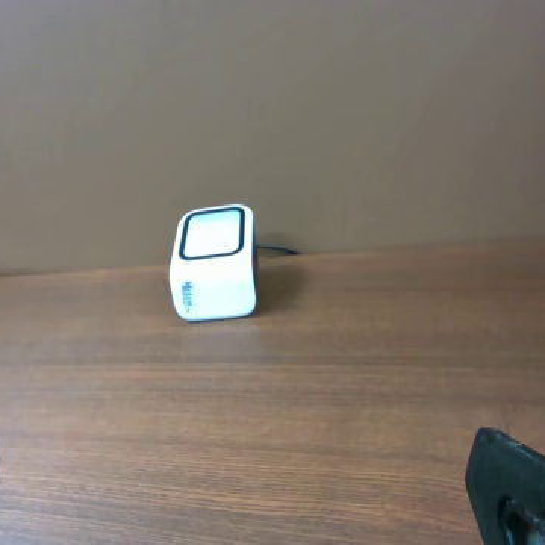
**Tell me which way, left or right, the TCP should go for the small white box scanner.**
left

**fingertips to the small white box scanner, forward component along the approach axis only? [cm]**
39.2 cm

